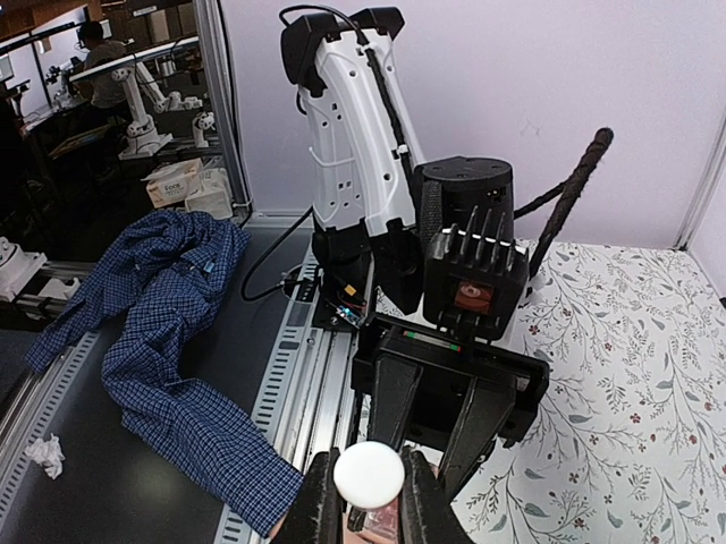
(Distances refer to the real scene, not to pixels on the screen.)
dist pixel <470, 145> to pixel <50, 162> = 307 cm
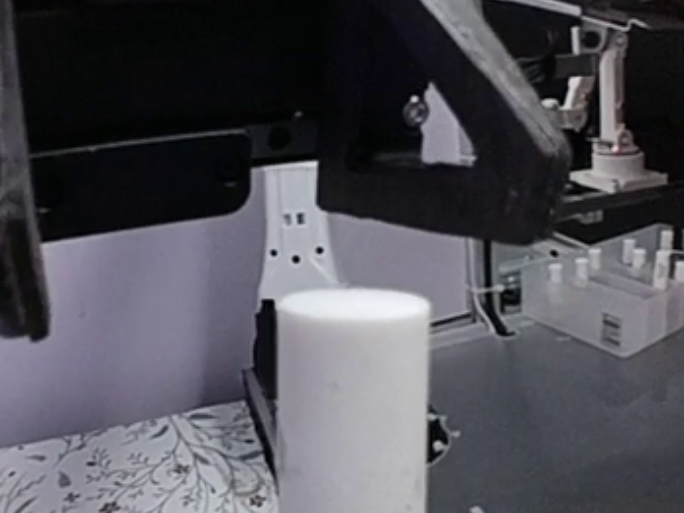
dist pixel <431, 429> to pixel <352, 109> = 48 cm
